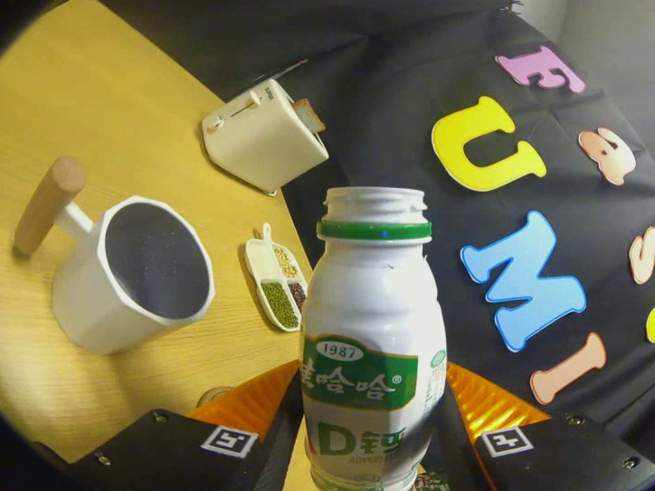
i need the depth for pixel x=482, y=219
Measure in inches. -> 25.8 inches
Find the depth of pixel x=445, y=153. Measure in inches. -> 27.1 inches
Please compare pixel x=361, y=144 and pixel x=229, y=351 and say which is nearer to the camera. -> Pixel x=229, y=351
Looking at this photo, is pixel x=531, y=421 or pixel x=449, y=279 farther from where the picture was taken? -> Pixel x=449, y=279
